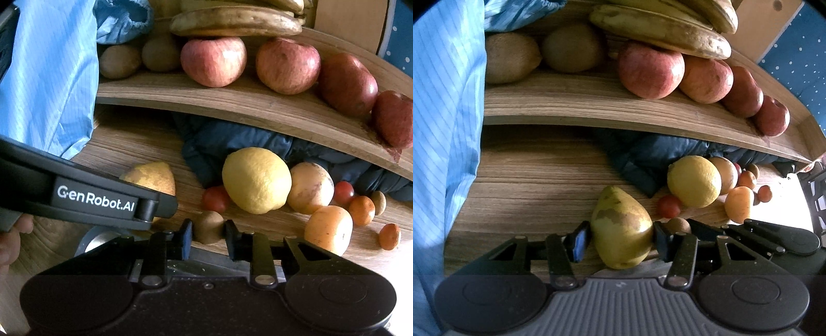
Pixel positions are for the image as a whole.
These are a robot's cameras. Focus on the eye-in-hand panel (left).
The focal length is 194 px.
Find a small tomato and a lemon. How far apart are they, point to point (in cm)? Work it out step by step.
Small tomato: at (215, 199), depth: about 16.8 cm
Lemon: at (256, 179), depth: about 14.6 cm
Gap across the image: about 3.5 cm
Depth gap = 16.8 - 14.6 = 2.2 cm
Distance = sqrt(gap across the image^2 + depth gap^2) = sqrt(3.5^2 + 2.2^2) = 4.1 cm
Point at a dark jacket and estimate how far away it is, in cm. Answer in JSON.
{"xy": [209, 144], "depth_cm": 18.6}
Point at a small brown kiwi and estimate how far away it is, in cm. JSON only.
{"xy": [208, 226], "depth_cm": 13.4}
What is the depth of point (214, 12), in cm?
11.4
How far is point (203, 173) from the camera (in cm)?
19.3
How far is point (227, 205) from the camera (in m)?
0.168
